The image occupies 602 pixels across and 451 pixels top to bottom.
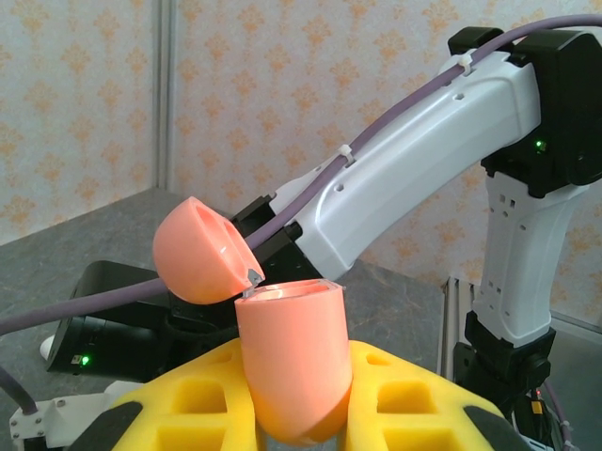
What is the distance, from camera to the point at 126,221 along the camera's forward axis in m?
0.74

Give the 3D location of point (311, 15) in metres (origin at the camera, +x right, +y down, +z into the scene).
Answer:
(0.029, -0.397, 0.691)

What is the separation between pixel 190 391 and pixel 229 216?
2.623ft

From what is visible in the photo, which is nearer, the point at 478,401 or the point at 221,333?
the point at 478,401

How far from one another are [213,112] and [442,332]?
0.65 m

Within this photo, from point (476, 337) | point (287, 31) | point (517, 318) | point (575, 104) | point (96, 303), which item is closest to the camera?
point (96, 303)

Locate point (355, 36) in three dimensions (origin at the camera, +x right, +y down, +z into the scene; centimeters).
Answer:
(10.8, -35.0, 67.7)

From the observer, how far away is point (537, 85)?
227 mm

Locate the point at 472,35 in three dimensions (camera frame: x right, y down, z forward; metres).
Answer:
(0.125, -0.136, 0.260)

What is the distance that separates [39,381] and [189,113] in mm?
634

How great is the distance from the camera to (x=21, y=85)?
1.918 ft

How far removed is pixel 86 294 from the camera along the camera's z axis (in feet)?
0.67

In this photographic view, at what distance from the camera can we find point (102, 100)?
0.73m

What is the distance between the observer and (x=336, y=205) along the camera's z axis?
8.82 inches

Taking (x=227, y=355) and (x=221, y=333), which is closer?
(x=227, y=355)

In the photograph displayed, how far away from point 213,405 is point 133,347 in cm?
17.6

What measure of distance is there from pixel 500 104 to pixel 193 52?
29.20 inches

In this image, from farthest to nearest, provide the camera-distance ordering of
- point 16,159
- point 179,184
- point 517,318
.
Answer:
point 179,184, point 16,159, point 517,318

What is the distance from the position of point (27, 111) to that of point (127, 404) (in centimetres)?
72.0

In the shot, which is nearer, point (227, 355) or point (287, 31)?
point (227, 355)

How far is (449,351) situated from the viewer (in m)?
0.57

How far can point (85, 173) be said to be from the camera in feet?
2.45

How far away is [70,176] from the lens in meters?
0.71
